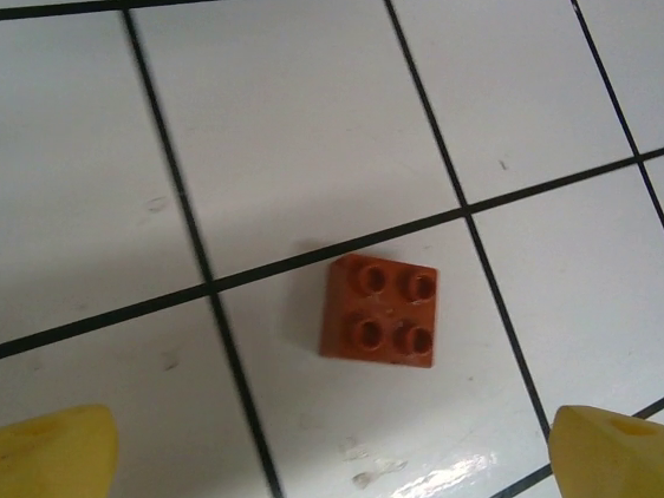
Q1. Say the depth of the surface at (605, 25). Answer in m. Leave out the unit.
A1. 0.227

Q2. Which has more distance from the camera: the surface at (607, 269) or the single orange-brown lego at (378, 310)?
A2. surface at (607, 269)

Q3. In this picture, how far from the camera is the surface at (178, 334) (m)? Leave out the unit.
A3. 0.140

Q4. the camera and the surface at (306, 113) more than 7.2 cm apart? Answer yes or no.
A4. Yes

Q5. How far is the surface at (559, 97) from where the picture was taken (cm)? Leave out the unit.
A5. 20.8

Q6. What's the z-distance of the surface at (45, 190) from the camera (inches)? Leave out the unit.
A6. 5.4

